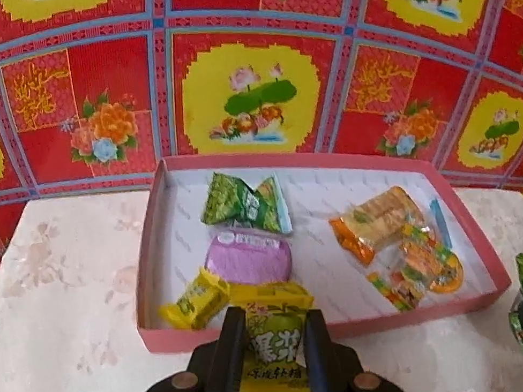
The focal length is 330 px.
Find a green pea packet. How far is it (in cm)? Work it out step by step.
Pixel: (231, 202)
Endpoints: (208, 195), (286, 205)
Size in the image = sqrt((286 - 208)^2 + (205 - 195)^2) = 79 px
Physical size: about 6.4 cm
Distance from the camera = focal length * physical size / size in the image = 330 * 6.4 / 79 = 26.7 cm
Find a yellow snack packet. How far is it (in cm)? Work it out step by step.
Pixel: (204, 296)
Endpoints: (185, 290), (210, 318)
Size in the image = sqrt((210 - 185)^2 + (318 - 290)^2) = 38 px
Physical size: about 2.4 cm
Distance from the camera = focal length * physical size / size in the image = 330 * 2.4 / 38 = 20.8 cm
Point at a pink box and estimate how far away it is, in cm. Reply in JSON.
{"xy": [321, 185], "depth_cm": 32.4}
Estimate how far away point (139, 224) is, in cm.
26.4
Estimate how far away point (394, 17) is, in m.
0.217
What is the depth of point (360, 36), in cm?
22.8
